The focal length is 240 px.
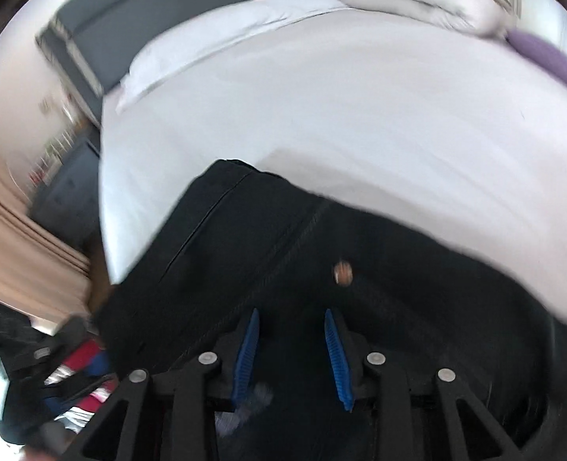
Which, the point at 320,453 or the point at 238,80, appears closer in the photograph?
the point at 320,453

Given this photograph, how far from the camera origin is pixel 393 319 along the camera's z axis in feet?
0.372

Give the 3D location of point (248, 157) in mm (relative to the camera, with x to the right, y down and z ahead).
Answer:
(-38, -80, 258)

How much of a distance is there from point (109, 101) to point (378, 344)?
109.3cm

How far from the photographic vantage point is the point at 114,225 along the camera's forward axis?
0.884 feet

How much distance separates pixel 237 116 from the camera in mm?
316

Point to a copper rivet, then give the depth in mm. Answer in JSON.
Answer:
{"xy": [343, 274], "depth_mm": 134}

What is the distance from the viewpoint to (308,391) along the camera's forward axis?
10.3 centimetres

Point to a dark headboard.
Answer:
[153, 20]

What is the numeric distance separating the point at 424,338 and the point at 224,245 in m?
0.137

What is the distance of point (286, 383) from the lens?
10.8 cm

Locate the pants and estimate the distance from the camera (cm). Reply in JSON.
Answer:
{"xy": [291, 261], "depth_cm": 14.4}

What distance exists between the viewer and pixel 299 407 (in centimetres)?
9.9

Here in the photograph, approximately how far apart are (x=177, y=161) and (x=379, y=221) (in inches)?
10.50

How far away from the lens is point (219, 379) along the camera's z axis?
68 mm

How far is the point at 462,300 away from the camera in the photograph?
108 millimetres

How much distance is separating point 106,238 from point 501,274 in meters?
0.407

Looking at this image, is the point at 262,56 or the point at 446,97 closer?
the point at 446,97

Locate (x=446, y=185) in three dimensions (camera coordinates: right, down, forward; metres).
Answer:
(0.142, -0.042, 0.177)

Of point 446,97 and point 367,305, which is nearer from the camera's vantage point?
point 367,305
